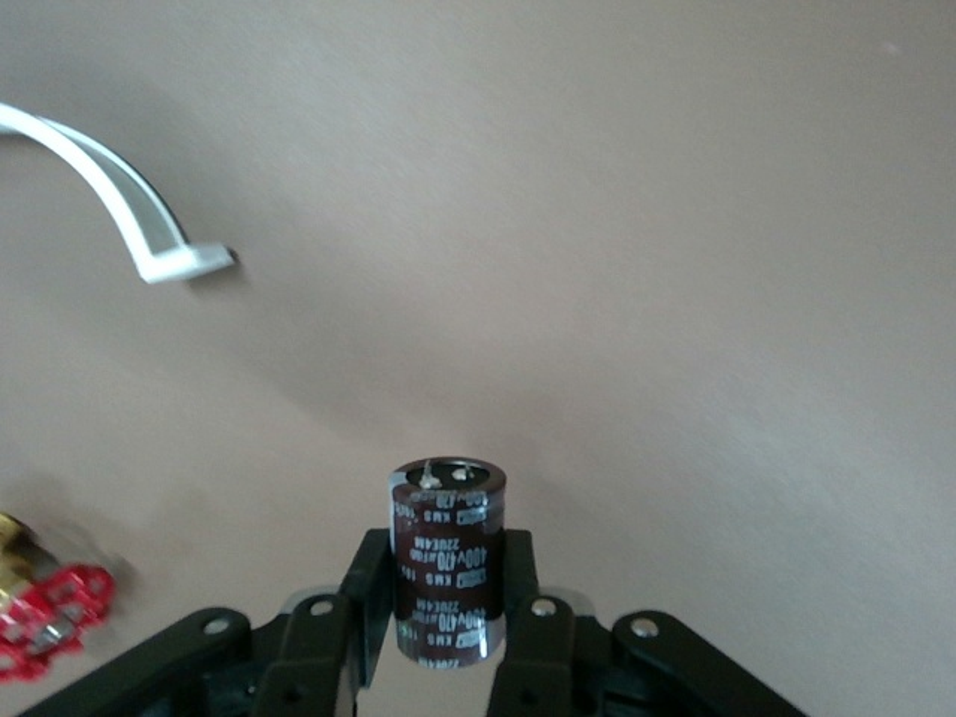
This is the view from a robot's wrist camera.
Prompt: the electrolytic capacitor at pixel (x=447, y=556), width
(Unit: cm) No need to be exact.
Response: 3 centimetres

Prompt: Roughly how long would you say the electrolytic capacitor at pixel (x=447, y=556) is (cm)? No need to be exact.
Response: 5 centimetres

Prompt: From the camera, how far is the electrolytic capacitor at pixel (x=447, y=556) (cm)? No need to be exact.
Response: 14 centimetres

